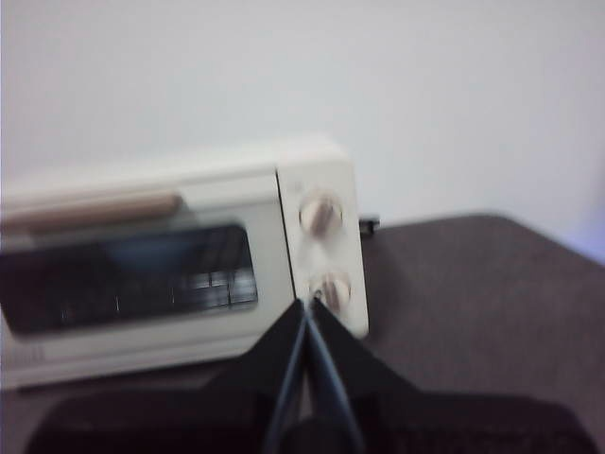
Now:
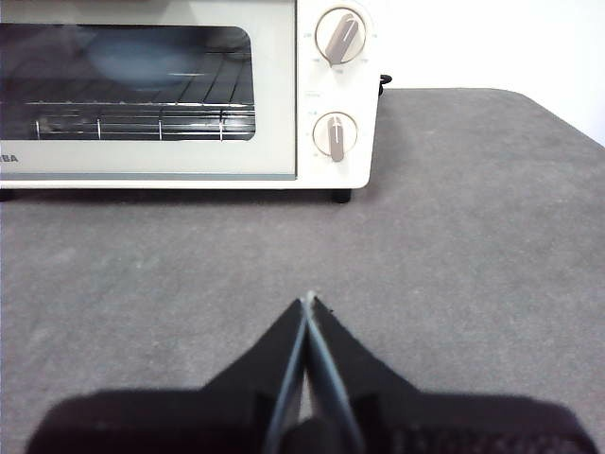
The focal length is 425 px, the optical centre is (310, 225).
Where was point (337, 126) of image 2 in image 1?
[330, 285]
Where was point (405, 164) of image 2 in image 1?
[404, 301]
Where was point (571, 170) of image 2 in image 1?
[563, 285]
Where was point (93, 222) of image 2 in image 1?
hidden
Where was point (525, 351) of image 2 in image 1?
out of view
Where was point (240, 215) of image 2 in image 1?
hidden
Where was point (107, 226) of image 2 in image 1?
hidden
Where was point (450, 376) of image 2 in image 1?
out of view
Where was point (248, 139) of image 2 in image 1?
[253, 306]
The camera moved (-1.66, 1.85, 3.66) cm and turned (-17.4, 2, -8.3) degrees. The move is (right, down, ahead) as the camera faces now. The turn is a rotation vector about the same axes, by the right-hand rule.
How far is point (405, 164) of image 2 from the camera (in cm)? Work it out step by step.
Same point in image 1: (404, 301)
Lens distortion: small
With the camera's turn undone = (404, 301) rotated by (17.4, -2, 8.3) degrees = (385, 183)
Shift in x = 385 − 405 = -20 px
Pixels from centre = 385 − 310 = 75 px
Depth = (focal length × move right − pixels from centre × move ahead) ÷ shift = (425 × (-1.66) − 75 × 3.66) ÷ (-20) = (-705.5 − 274.5) ÷ (-20) = -980 ÷ (-20) = 49.0 cm
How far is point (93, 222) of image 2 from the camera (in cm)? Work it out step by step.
Same point in image 1: hidden, so can't triangulate
Estimated depth ≈ 36.8 cm
